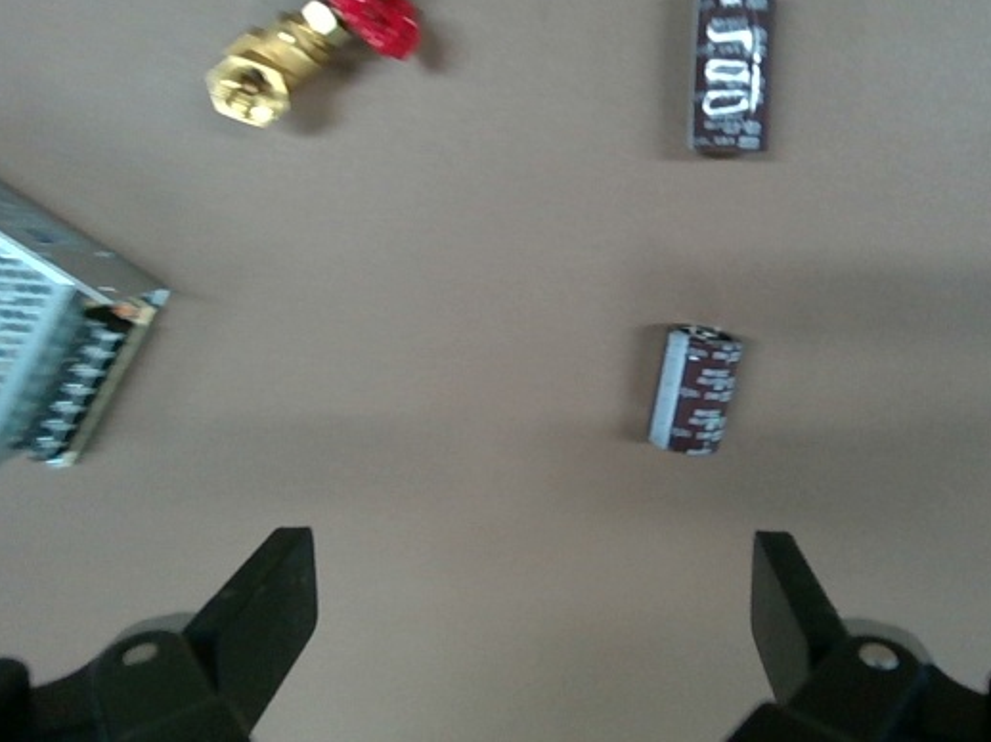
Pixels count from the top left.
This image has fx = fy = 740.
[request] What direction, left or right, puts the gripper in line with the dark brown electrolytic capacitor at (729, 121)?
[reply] right
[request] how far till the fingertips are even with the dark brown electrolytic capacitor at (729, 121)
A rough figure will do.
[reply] 114 mm
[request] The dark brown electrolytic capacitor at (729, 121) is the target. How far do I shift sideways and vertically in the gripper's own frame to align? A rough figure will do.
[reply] 64 mm to the right; 114 mm up
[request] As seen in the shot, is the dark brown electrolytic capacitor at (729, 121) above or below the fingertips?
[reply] above
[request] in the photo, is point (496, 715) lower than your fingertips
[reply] yes
